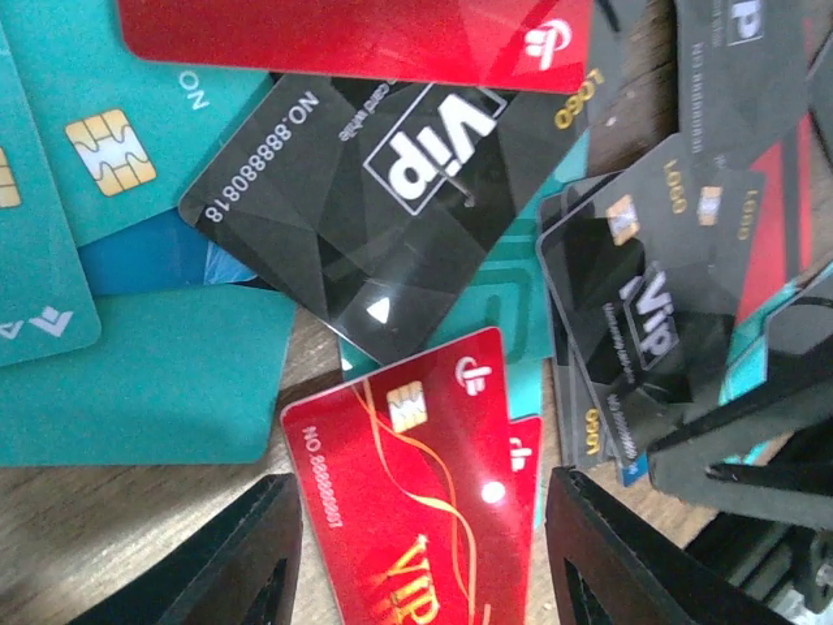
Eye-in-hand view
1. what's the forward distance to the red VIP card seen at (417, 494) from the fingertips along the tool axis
about 0.9 in
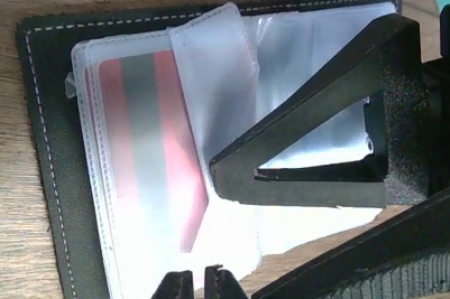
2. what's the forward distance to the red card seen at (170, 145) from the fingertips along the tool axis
about 2.2 in
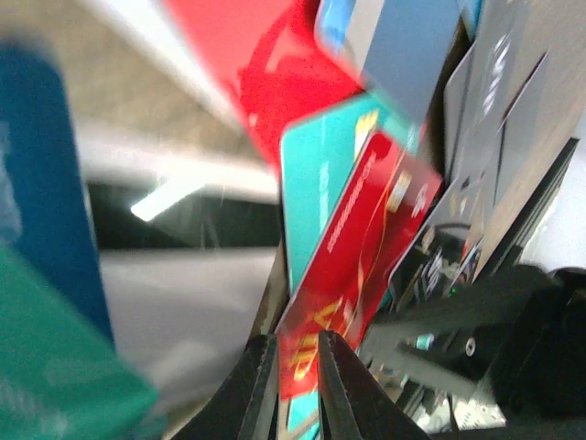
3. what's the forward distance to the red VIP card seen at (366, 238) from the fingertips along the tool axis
about 1.0 in
